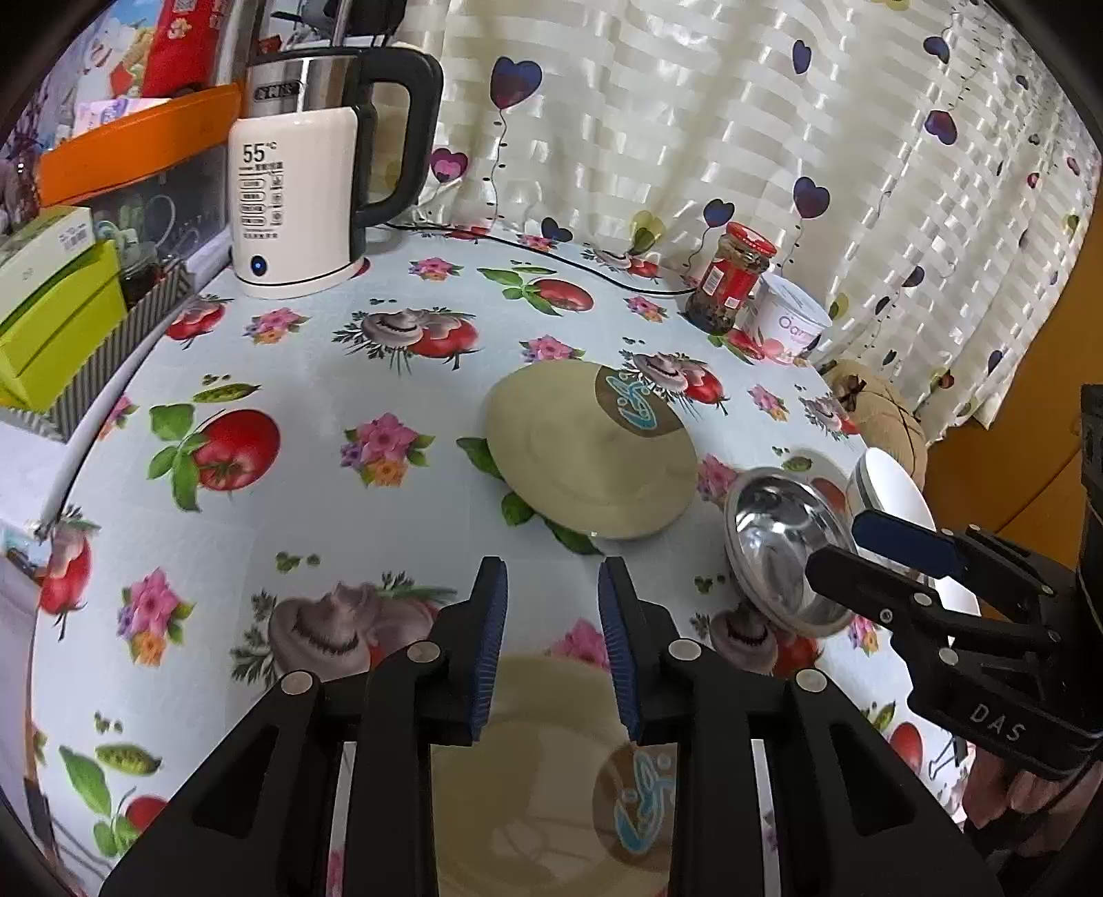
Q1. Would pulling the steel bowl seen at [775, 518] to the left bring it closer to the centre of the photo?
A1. yes

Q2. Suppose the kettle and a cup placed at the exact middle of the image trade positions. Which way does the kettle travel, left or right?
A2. right

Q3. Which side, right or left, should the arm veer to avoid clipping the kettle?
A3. right

